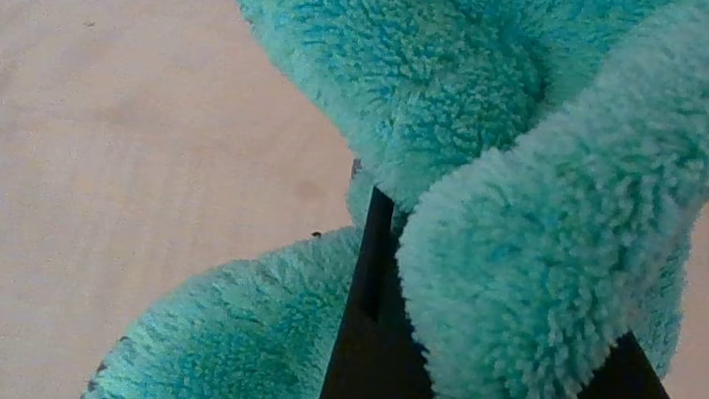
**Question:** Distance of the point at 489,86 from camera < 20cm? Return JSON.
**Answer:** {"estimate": true}

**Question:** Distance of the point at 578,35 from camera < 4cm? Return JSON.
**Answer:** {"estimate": false}

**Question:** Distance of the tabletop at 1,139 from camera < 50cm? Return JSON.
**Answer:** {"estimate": true}

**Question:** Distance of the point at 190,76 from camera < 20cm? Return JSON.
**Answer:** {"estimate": false}

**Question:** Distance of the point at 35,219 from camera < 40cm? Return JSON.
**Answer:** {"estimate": true}

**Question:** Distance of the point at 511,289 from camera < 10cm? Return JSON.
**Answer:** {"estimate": true}

